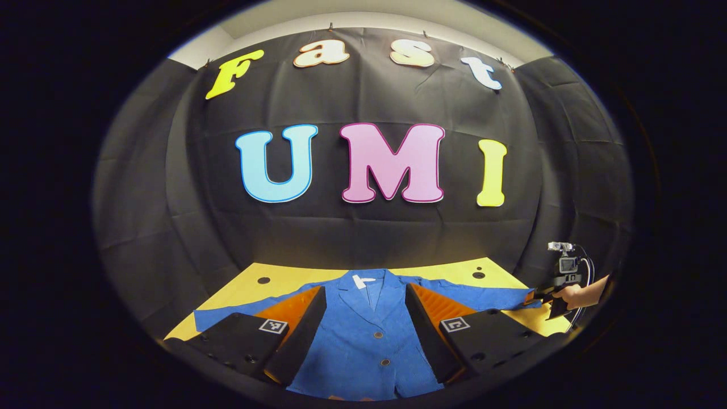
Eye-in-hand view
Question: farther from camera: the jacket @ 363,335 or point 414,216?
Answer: Point 414,216

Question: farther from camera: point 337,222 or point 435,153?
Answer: Point 337,222

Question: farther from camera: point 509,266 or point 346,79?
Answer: Point 509,266

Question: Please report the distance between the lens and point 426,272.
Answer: Around 65.5cm

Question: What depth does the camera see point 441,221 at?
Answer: Around 64.5cm

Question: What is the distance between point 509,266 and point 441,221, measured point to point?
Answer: Around 63.9cm

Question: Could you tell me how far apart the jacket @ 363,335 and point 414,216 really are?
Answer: Around 47.5cm

